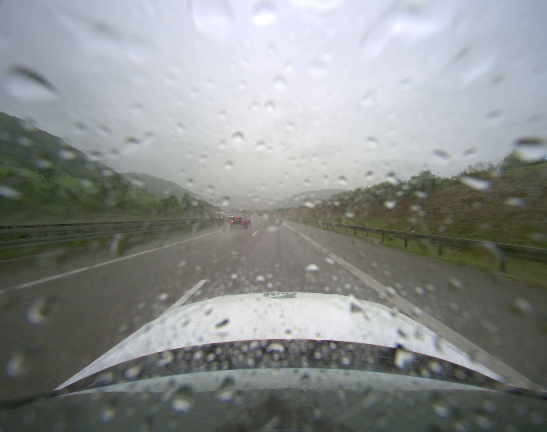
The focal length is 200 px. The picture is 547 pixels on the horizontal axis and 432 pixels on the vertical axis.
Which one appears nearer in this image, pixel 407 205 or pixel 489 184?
pixel 489 184

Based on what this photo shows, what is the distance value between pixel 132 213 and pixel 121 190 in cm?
891

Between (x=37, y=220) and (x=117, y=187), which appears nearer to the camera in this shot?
(x=37, y=220)

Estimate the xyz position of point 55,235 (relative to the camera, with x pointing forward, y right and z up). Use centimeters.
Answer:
(1109, -1203, -113)

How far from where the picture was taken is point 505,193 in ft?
39.0

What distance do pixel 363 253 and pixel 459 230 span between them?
7.50 meters

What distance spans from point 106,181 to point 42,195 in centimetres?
2013

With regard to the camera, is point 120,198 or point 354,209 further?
point 120,198

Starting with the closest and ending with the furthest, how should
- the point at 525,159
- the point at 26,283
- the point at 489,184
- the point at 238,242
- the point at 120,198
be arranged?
the point at 26,283, the point at 238,242, the point at 489,184, the point at 525,159, the point at 120,198

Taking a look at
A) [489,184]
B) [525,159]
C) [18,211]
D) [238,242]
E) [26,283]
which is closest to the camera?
[26,283]

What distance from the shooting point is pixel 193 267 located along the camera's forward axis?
6.38 metres

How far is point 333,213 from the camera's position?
135 feet

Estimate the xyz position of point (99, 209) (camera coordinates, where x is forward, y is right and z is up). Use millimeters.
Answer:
(40484, -35187, 973)

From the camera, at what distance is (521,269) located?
5778mm

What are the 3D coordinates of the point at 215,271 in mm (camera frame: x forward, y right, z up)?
(5837, -1766, -1587)

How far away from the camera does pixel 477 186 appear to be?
14.9 meters

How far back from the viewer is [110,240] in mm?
12342

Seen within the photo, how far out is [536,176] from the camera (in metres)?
11.7

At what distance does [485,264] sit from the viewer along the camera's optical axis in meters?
6.16

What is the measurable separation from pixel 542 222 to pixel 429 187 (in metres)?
13.2

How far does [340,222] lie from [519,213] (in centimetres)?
2077

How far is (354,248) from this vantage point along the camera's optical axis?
9.27 m

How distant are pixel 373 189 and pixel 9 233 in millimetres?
32494
